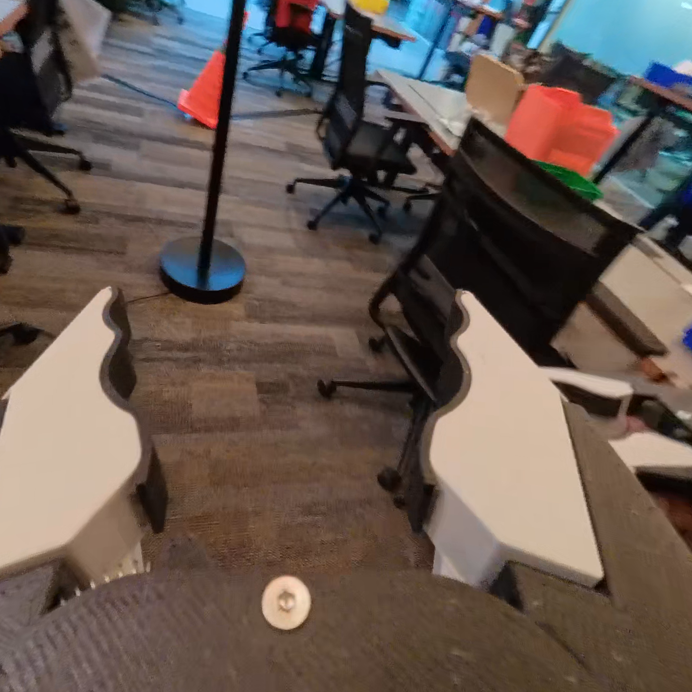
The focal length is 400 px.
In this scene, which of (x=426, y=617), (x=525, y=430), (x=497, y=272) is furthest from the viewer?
(x=497, y=272)

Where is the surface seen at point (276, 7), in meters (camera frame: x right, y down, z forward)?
(-0.607, -2.865, 3.230)

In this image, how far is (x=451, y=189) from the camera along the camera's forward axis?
3.367ft

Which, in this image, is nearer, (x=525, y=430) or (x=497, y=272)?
(x=525, y=430)

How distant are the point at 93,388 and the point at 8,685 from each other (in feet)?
0.172

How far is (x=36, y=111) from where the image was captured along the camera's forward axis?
134.8cm

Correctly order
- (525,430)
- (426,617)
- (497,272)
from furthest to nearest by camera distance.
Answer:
(497,272), (525,430), (426,617)

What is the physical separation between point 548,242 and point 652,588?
2.831 feet

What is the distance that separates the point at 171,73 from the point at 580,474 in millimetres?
4170

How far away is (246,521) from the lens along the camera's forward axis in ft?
3.859

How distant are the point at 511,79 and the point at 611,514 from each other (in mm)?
2331

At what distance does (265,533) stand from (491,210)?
40.65 inches

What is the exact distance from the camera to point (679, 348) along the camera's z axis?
1290 millimetres

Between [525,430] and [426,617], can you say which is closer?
[426,617]

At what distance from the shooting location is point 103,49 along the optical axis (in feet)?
9.902

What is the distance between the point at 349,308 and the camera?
6.485 ft

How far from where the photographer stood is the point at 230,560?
1094 millimetres

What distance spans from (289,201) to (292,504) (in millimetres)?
1851

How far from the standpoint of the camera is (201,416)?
1322 millimetres

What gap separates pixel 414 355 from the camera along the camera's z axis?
4.339ft

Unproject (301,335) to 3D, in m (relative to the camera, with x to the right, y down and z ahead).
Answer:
(-0.209, -0.050, 1.744)

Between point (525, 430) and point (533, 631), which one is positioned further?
point (525, 430)

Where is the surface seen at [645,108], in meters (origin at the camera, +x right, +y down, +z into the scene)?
(2.113, -1.727, 3.165)
